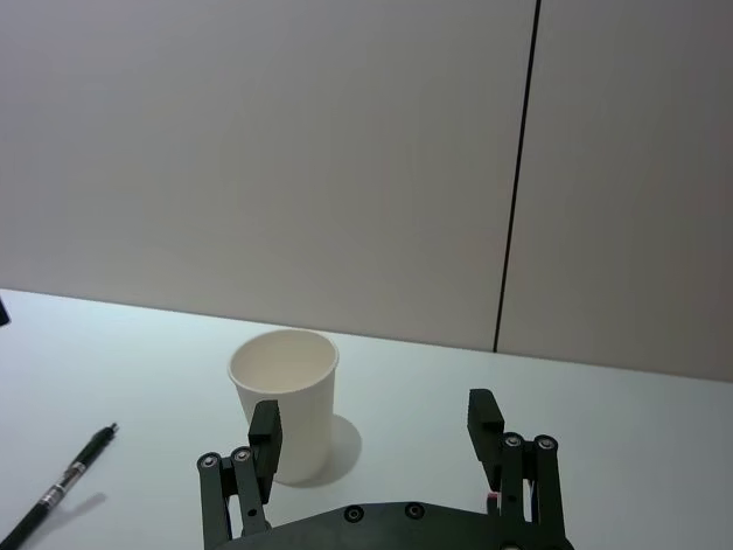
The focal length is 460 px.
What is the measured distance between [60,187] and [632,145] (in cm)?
68.0

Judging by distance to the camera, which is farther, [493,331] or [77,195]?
[77,195]

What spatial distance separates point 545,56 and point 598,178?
121mm

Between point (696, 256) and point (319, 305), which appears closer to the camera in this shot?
point (696, 256)

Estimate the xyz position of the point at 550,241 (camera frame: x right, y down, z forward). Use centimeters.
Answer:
(18.8, -3.5, 47.0)

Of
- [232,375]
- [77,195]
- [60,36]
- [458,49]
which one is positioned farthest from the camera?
[77,195]

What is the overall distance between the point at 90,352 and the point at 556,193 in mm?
575

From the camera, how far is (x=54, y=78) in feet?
1.77

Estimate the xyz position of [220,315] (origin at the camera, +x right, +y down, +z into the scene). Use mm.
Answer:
(-204, 57, 640)

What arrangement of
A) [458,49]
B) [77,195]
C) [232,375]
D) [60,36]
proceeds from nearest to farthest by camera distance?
[232,375], [458,49], [60,36], [77,195]

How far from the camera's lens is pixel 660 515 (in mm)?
377

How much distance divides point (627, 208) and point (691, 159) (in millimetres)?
63

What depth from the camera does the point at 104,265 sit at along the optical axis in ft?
2.15

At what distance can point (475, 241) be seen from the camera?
49.4cm

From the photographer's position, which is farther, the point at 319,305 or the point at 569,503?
the point at 319,305

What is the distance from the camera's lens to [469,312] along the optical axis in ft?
1.75

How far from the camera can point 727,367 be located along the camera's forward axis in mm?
479

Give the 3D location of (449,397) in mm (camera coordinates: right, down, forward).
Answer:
(90, 132, 494)

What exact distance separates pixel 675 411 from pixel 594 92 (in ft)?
1.08

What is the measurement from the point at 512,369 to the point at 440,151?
0.857 ft

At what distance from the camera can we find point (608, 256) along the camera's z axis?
0.46m

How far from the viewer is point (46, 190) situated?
24.41 inches

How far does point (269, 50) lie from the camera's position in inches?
18.28
